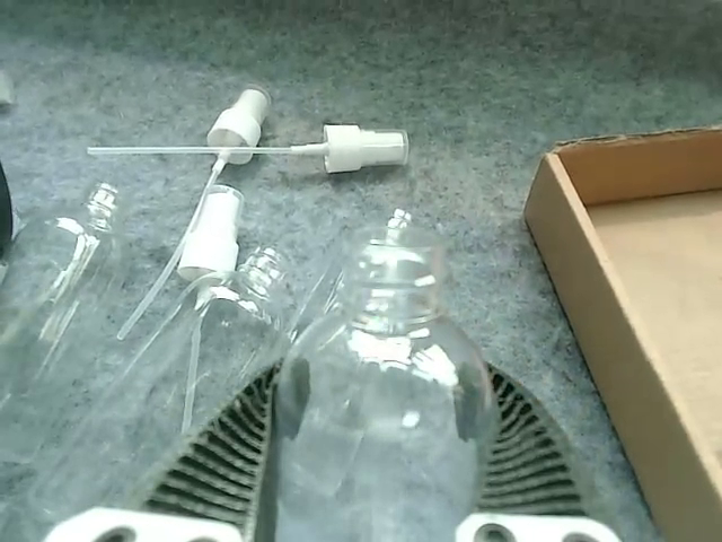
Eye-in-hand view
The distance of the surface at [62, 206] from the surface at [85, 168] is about 2.4 centimeters.
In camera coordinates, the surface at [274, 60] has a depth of 30.7 centimeters.
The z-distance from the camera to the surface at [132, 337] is 20.9 centimeters.
